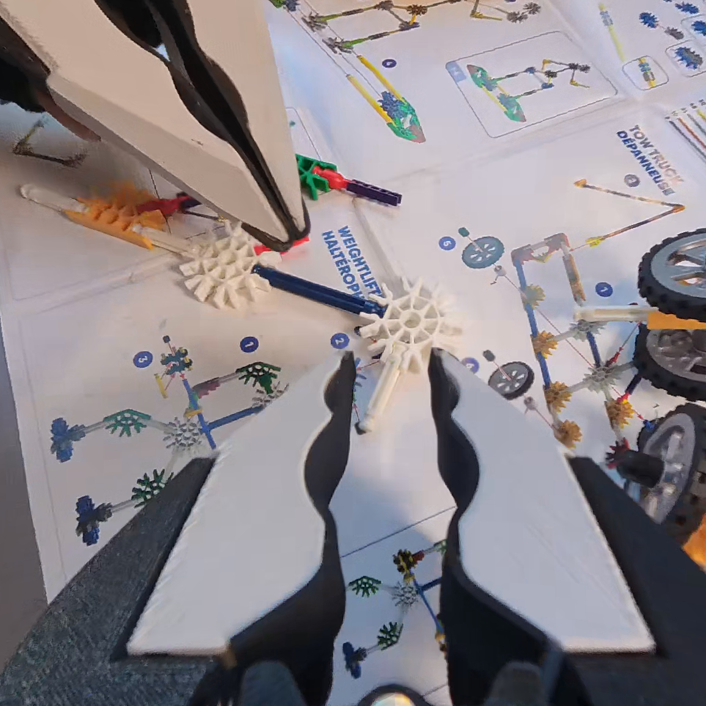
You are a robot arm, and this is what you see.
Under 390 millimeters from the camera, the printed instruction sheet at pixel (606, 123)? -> Yes
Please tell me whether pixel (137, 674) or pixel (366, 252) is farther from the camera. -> Pixel (366, 252)
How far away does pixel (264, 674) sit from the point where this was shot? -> 56 millimeters
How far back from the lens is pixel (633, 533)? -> 72 millimeters
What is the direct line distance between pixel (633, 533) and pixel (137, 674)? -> 73 millimeters
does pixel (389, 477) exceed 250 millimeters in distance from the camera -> No
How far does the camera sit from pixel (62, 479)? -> 170 millimeters
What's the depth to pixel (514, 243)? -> 203 millimeters
